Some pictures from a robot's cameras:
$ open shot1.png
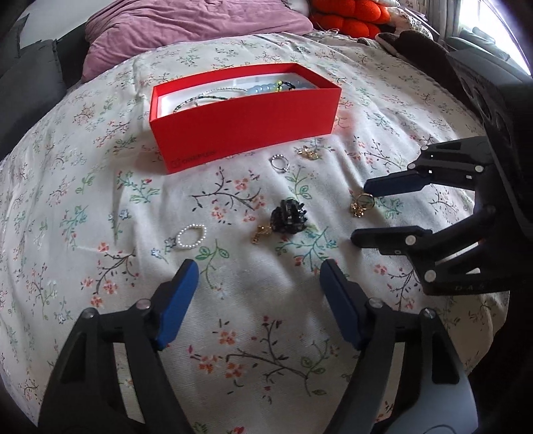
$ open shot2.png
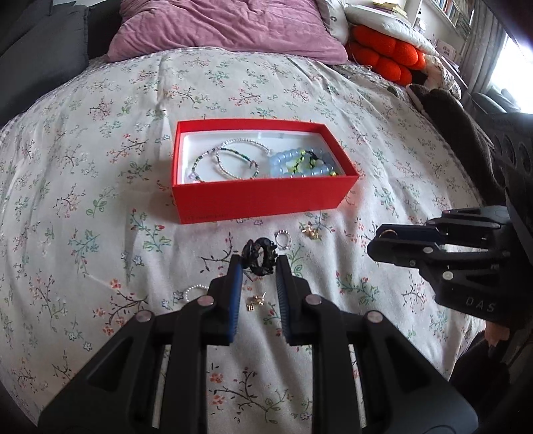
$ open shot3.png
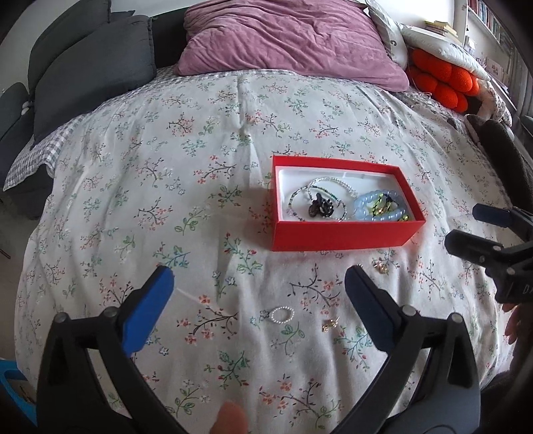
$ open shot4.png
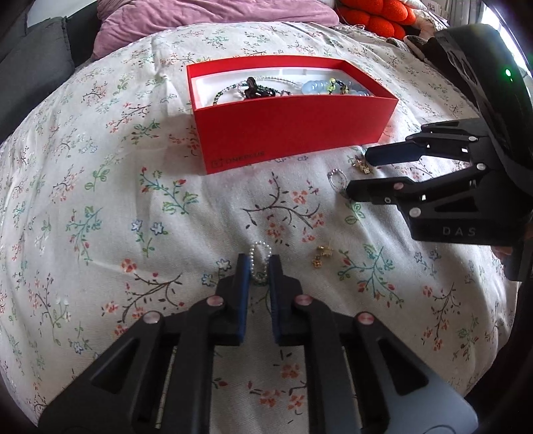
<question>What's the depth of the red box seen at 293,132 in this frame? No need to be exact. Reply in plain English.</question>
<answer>I'd estimate 143 millimeters.</answer>
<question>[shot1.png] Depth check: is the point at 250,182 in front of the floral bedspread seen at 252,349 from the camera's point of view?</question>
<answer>No.</answer>
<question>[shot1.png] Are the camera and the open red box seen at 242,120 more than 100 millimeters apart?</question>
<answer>Yes.</answer>
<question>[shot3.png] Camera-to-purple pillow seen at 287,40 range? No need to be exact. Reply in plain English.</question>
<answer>469 millimeters or so.</answer>
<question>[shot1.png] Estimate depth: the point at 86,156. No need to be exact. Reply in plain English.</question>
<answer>Maybe 188 millimeters.</answer>
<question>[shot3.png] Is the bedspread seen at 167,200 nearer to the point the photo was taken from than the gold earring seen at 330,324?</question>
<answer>No.</answer>
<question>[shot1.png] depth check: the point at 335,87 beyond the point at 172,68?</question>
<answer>No.</answer>
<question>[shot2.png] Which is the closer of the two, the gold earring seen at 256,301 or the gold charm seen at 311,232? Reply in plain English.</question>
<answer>Going with the gold earring.</answer>
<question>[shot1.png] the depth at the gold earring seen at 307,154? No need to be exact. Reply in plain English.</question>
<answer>Approximately 184 millimeters.</answer>
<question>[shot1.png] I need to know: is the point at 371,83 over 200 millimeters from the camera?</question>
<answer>Yes.</answer>
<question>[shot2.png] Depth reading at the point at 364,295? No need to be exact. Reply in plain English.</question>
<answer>It's about 175 millimeters away.</answer>
